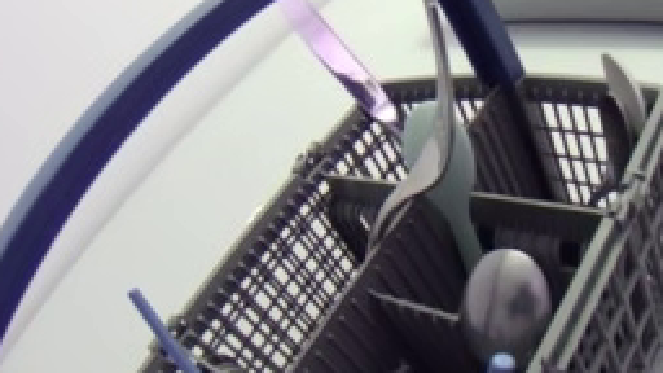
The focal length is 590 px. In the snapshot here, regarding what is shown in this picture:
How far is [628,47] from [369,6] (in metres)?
0.407

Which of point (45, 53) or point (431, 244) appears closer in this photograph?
point (431, 244)

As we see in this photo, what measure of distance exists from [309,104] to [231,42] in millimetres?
243

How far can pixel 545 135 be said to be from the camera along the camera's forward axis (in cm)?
24.2

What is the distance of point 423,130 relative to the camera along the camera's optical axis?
0.635ft

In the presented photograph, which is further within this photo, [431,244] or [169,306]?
[169,306]

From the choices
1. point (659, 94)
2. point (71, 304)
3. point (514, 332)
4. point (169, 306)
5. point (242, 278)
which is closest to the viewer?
point (514, 332)

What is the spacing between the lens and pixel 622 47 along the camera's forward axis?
0.418 meters

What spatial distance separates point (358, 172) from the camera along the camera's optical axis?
0.282 metres

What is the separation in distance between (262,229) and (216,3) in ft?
0.423

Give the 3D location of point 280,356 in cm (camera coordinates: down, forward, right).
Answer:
(7.6, 26.0, -2.5)

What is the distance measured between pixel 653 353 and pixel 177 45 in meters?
0.191

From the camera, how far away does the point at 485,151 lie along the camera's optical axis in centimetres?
23.0

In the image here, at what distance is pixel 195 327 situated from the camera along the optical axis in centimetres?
23.5

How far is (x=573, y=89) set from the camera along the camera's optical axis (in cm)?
21.8

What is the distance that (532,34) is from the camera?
49.7 centimetres

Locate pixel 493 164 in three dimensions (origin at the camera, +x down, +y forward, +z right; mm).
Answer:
(-9, 233, 66)

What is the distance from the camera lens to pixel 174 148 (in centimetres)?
71.9

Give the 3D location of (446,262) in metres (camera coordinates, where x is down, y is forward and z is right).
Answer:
(0.028, 0.212, 0.042)

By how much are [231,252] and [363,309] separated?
7.5 cm

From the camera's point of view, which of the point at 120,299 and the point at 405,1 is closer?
the point at 120,299

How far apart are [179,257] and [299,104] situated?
20.4cm

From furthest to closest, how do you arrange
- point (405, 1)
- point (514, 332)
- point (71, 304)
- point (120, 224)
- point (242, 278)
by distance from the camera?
1. point (405, 1)
2. point (120, 224)
3. point (71, 304)
4. point (242, 278)
5. point (514, 332)
